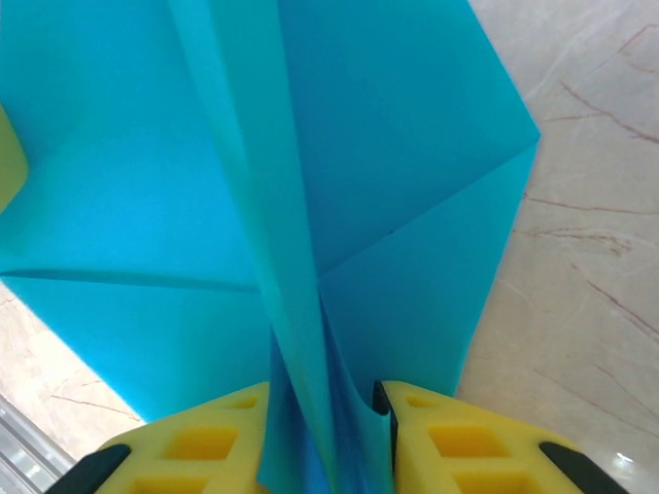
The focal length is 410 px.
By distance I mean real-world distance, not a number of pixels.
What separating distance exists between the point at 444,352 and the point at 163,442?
0.055m

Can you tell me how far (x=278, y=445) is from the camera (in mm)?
75

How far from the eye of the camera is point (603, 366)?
72 millimetres

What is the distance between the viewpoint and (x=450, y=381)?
86mm

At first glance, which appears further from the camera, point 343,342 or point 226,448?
point 343,342

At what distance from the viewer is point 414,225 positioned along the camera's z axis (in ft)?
0.263

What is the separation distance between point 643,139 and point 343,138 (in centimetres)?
4.9

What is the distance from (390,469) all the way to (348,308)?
3.2cm

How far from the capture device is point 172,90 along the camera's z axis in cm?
9.0

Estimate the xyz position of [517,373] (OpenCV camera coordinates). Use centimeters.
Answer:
(3.8, 2.5, 8.0)

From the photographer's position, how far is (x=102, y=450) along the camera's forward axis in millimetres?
62

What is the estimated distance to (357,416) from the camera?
0.080 m

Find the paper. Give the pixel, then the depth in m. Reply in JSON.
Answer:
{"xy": [391, 154], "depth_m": 0.078}

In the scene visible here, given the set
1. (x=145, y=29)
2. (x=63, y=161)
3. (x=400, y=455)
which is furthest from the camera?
(x=63, y=161)

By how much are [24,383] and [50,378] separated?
0.029m

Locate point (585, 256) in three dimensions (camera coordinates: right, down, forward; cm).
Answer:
(4.5, 0.1, 6.9)

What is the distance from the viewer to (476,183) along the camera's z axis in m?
0.074
